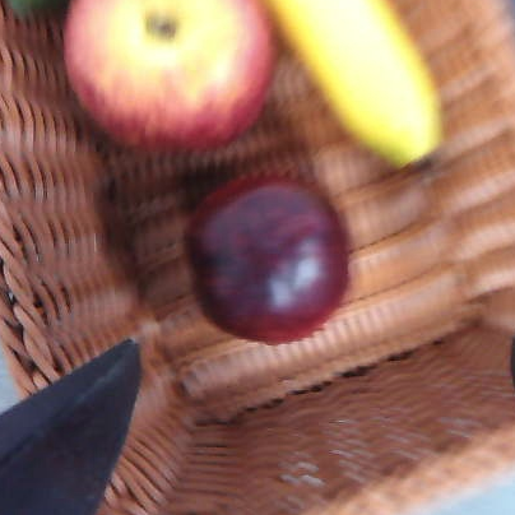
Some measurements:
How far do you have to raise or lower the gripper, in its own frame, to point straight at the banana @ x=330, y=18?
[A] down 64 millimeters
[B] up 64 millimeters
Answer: B
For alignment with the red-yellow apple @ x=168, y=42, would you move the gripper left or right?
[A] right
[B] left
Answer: B
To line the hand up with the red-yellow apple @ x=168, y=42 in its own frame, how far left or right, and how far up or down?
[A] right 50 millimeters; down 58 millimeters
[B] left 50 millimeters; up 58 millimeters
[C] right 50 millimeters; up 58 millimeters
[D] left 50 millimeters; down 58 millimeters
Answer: B
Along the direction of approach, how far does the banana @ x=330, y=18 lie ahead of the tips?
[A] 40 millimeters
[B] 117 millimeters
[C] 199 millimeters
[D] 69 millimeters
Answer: B
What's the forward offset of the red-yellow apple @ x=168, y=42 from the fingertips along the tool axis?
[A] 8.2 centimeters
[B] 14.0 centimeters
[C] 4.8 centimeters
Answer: A
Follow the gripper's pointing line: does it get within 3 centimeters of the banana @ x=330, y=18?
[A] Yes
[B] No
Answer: B
